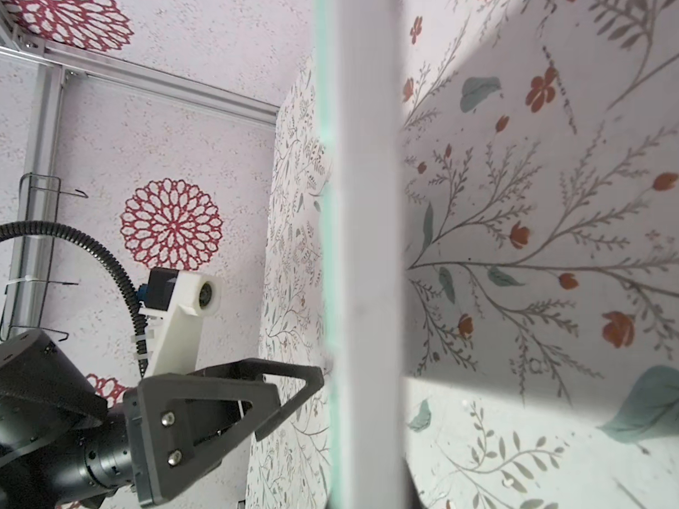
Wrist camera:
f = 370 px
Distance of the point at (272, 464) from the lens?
538 millimeters from the camera.

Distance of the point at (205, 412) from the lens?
238 millimeters from the camera.

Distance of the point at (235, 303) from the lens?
768 millimeters from the camera.

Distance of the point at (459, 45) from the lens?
222 millimeters from the camera.

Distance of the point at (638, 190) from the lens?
119 millimeters from the camera.

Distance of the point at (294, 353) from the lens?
486 millimeters from the camera.

